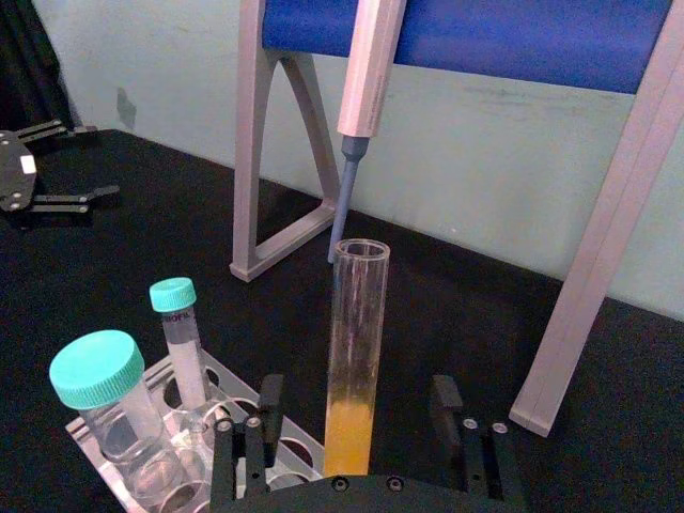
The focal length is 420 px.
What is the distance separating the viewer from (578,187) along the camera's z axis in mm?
358

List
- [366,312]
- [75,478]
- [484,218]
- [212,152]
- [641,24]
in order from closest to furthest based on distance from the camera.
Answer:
[366,312] < [641,24] < [75,478] < [484,218] < [212,152]

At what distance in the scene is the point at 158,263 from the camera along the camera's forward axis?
444 mm

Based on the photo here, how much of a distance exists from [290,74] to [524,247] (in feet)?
0.91

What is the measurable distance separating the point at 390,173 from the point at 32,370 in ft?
1.24

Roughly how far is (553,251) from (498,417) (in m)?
0.19

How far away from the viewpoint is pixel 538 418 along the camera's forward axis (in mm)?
273

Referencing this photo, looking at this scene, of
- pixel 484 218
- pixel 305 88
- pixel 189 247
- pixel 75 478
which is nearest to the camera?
pixel 75 478

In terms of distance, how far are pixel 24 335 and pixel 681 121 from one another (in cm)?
47.9

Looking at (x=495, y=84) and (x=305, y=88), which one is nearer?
(x=495, y=84)

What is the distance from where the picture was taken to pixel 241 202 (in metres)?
0.39

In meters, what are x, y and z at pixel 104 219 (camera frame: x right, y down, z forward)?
(-0.292, -0.046, 0.521)

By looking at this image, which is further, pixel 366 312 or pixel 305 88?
pixel 305 88

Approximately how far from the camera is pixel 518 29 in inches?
8.65

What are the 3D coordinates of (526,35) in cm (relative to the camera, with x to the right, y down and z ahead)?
(9.8, -11.6, 21.8)

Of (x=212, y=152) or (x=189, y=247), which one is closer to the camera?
(x=189, y=247)

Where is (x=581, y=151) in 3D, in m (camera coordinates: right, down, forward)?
(0.200, -0.087, 0.343)

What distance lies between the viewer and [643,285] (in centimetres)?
36.2

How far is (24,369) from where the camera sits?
33.0cm

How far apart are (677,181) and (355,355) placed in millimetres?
314

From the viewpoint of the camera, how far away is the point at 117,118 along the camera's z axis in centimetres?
78.8

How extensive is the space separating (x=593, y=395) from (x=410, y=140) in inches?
11.00

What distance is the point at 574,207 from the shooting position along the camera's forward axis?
14.50 inches
